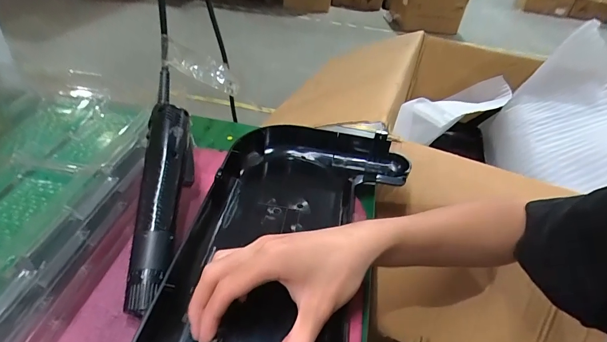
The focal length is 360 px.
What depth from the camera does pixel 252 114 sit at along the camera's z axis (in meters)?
2.056

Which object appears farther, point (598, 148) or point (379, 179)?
point (598, 148)

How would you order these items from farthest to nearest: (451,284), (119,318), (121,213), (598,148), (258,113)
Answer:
1. (258,113)
2. (598,148)
3. (451,284)
4. (121,213)
5. (119,318)

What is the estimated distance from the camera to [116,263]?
323 millimetres

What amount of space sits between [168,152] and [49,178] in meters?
0.105

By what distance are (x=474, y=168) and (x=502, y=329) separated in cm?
20.3

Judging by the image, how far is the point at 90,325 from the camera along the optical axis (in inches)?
11.28

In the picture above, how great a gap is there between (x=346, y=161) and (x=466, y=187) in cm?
16.4

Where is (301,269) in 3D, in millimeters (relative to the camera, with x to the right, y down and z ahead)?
(-1, 72, 266)

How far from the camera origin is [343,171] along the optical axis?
44.8 cm

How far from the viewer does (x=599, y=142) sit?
22.90 inches

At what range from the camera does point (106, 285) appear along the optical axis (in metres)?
0.310

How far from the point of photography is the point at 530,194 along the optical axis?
45.4 cm

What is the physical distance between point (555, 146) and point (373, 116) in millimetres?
397

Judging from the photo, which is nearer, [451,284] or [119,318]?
[119,318]

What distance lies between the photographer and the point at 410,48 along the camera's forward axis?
0.780 meters

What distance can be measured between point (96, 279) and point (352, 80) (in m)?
0.622

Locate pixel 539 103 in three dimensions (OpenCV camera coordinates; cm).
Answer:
(48.0, -13.7, 73.6)

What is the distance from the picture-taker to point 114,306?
11.69 inches

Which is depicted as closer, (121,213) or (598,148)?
(121,213)

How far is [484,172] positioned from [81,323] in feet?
1.524

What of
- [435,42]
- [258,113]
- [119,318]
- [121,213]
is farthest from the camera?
[258,113]

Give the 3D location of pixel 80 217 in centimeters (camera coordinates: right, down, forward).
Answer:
(-17.5, 3.6, 28.3)
